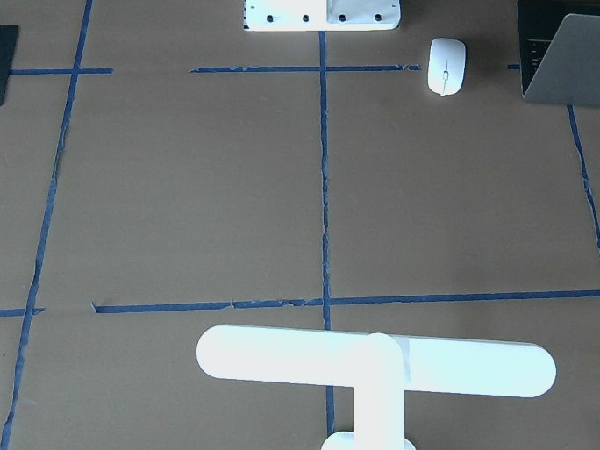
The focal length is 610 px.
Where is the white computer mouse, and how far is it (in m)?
(446, 75), 0.973 m
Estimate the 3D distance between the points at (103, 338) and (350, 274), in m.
0.34
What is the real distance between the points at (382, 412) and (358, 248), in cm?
44.8
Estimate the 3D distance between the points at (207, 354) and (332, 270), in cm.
39.9
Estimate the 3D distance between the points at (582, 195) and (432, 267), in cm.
26.5
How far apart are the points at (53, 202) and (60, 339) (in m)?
0.21
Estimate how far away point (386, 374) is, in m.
0.46
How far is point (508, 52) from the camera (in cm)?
102.4
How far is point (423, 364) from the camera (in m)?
0.47
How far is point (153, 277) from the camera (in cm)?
84.1
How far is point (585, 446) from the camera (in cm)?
77.3
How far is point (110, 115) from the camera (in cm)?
94.3
